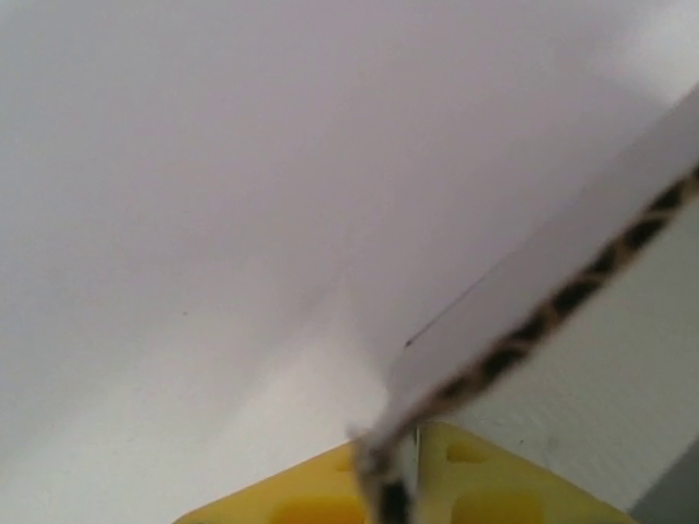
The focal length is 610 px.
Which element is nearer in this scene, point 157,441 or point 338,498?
point 338,498

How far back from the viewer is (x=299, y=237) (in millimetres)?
207

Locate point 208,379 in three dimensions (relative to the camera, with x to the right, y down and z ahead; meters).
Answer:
(-0.045, 0.037, 0.201)

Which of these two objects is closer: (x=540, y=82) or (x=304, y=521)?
(x=304, y=521)

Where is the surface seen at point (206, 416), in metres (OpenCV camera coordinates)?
(-0.045, 0.049, 0.199)

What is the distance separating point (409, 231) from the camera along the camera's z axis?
209 millimetres

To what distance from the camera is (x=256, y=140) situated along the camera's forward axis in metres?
0.211

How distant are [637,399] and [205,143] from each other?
0.173 metres

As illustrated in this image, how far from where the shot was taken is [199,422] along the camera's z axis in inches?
7.83

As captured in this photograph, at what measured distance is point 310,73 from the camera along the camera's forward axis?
21.4 cm

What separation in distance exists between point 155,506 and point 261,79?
0.469 ft

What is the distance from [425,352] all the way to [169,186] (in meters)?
0.101

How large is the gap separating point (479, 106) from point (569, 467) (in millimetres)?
129

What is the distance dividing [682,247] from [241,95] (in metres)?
0.167

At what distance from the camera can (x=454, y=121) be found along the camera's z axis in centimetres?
21.4

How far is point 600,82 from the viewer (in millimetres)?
218

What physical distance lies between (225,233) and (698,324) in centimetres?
16.9

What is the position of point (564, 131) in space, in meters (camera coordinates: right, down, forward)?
(0.079, -0.048, 0.215)

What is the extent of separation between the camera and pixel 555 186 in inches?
8.37

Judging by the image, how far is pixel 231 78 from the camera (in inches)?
8.39

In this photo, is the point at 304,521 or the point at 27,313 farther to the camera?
the point at 27,313
